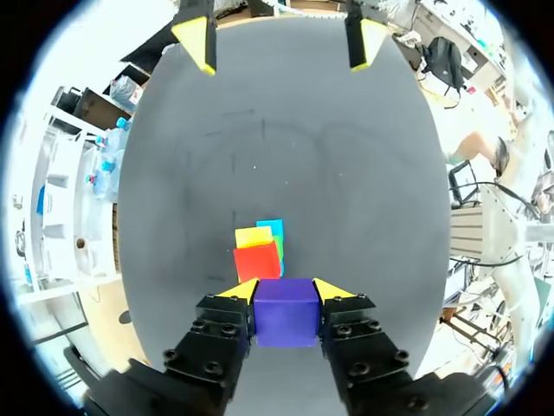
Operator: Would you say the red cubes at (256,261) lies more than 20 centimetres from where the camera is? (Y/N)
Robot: N
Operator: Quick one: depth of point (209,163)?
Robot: Approximately 26.7 centimetres
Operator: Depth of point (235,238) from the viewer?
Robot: Approximately 25.7 centimetres
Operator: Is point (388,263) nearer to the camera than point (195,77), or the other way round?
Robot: Point (388,263)
